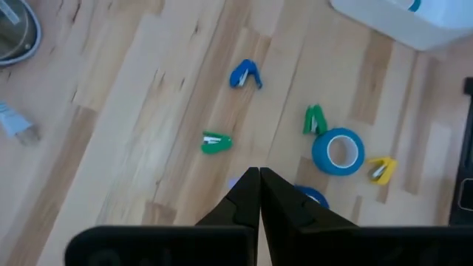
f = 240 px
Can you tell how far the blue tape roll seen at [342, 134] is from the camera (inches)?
12.1 in.
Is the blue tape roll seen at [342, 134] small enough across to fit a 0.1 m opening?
Yes.
